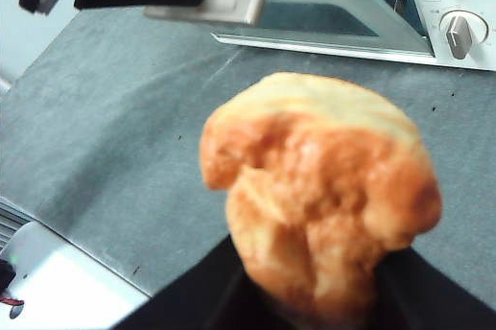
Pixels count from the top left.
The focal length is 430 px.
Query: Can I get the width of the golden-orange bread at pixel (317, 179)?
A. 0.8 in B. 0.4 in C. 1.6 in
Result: C
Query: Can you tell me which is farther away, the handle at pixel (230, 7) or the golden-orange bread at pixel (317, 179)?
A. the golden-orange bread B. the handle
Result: B
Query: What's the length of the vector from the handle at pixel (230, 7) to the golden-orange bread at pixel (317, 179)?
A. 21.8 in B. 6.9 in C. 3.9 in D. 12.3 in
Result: D
